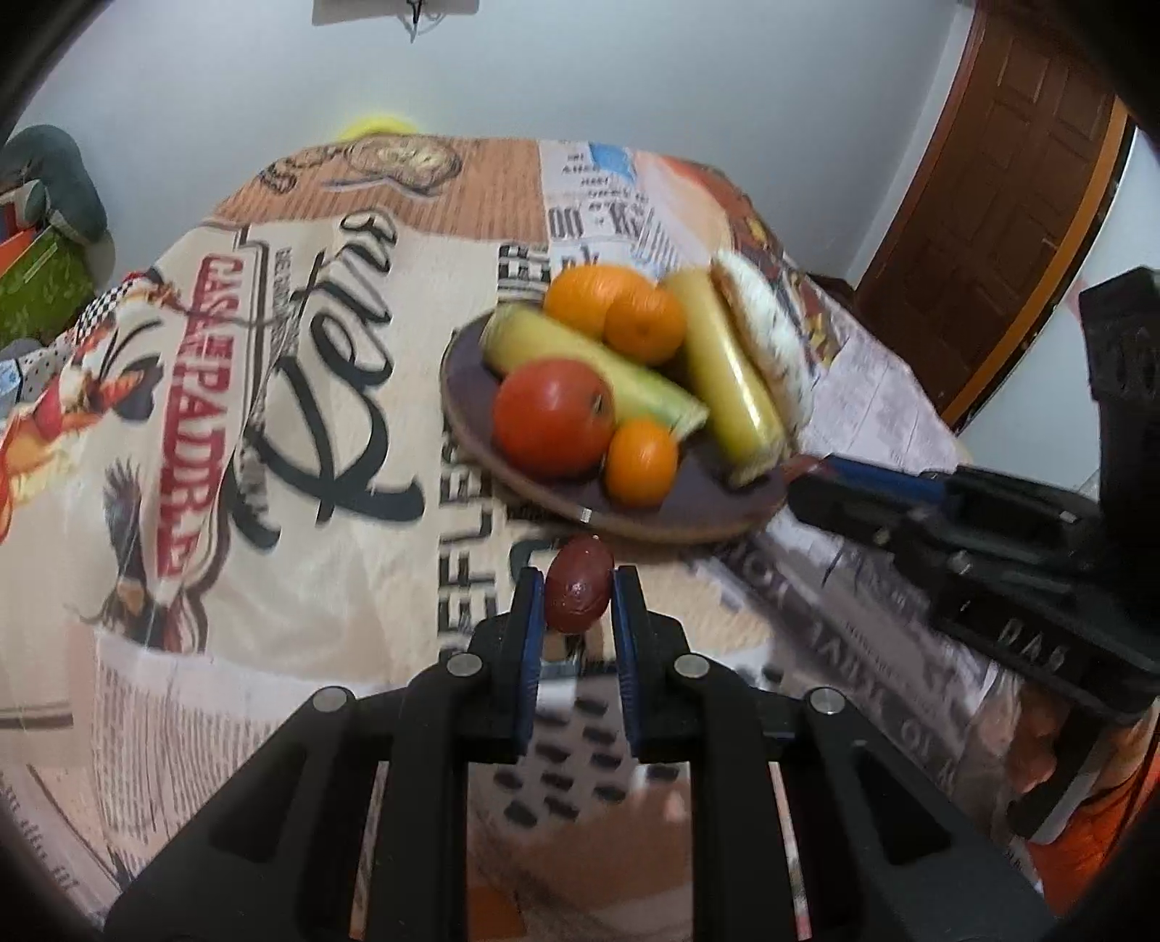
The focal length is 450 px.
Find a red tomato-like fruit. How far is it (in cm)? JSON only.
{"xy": [553, 420], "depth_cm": 15.7}
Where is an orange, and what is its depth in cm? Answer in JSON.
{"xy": [642, 456], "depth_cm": 16.7}
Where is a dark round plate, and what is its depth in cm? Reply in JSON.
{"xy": [698, 511], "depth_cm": 18.4}
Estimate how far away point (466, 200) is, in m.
0.35
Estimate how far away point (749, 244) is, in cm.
39.8
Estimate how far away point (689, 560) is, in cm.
18.7
